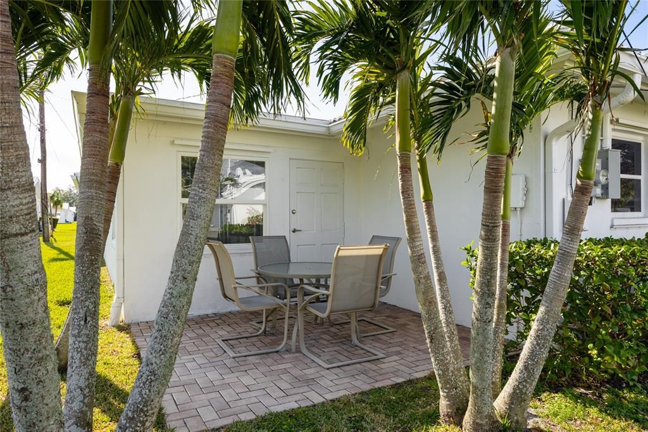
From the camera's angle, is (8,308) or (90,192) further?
(90,192)

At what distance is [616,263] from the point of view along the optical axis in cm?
305

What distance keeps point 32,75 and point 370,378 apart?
392cm

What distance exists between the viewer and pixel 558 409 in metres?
2.99

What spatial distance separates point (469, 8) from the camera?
1874 millimetres

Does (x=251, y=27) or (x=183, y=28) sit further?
(x=183, y=28)

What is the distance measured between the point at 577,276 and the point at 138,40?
3558 millimetres

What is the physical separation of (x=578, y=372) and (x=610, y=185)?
232 cm

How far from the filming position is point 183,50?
3.47 metres

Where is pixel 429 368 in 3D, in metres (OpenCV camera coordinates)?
(1.00, 1.45, 3.90)

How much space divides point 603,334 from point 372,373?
1876 millimetres

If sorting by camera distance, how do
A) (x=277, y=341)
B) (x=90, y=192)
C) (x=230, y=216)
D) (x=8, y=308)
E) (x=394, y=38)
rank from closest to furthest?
1. (x=8, y=308)
2. (x=90, y=192)
3. (x=394, y=38)
4. (x=277, y=341)
5. (x=230, y=216)

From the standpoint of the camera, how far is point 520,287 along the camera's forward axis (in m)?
3.64

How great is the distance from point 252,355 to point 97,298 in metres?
2.47

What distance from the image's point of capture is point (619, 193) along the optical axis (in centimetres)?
466

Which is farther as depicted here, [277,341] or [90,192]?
[277,341]

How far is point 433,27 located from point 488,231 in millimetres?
1150

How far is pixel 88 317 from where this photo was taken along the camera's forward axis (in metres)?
2.00

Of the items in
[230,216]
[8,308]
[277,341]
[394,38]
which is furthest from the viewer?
[230,216]

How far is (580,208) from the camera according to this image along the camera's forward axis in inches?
96.1

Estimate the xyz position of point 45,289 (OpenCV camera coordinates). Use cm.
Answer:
(-109, 29, 162)

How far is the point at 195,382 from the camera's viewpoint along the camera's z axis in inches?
141

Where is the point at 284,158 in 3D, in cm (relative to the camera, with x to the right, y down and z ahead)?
(-64, -93, 671)
